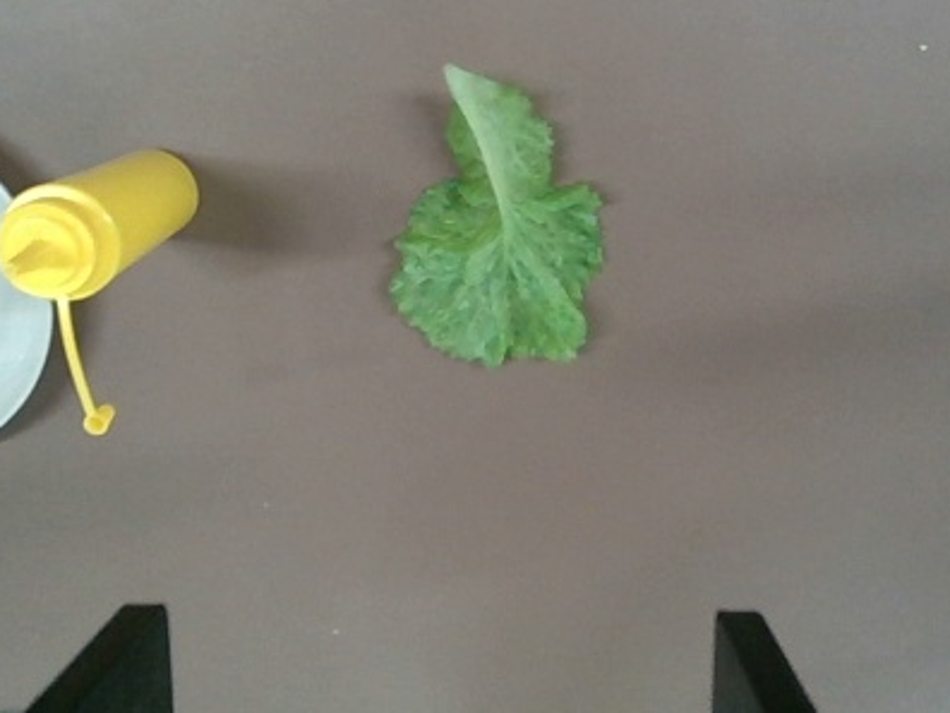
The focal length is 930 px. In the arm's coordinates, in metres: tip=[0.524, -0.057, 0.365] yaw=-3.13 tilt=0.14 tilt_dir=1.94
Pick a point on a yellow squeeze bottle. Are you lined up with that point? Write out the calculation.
Yellow squeeze bottle: at (70, 231)
Going straight down, the gripper lands at: (454, 252)
Gap right in the picture ≈ -0.146 m
Gap up in the picture ≈ 0.038 m
Picture right, in the arm's axes = (cos(yaw), sin(yaw)) = (cos(-3.13), sin(-3.13)) = (-1.000, -0.012)
Picture up, in the arm's axes = (-sin(yaw), cos(yaw)) = (0.012, -1.000)
Move = gap right · picture right + gap up · picture up = -0.146 · (-1.000, -0.012) + 0.038 · (0.012, -1.000) = (0.146, -0.036) m
Goal = tip + move = (0.524, -0.057) + (0.146, -0.036) = (0.670, -0.093) m
Distance to move = √(0.146² + (-0.036)²) = 0.150 m
Lined up (within 0.02 m)? 0.150 ≥ 0.02, so no
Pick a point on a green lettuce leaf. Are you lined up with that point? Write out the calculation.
Green lettuce leaf: at (497, 248)
Going straight down, the gripper lands at: (454, 252)
Gap right in the picture ≈ 0.023 m
Gap up in the picture ≈ 0.002 m
Picture right, in the arm's axes = (cos(yaw), sin(yaw)) = (cos(-3.13), sin(-3.13)) = (-1.000, -0.012)
Picture up, in the arm's axes = (-sin(yaw), cos(yaw)) = (0.012, -1.000)
Move = gap right · picture right + gap up · picture up = 0.023 · (-1.000, -0.012) + 0.002 · (0.012, -1.000) = (-0.023, -0.002) m
Goal = tip + move = (0.524, -0.057) + (-0.023, -0.002) = (0.501, -0.059) m
Distance to move = √((-0.023)² + (-0.002)²) = 0.023 m
Lined up (within 0.02 m)? 0.023 ≥ 0.02, so no
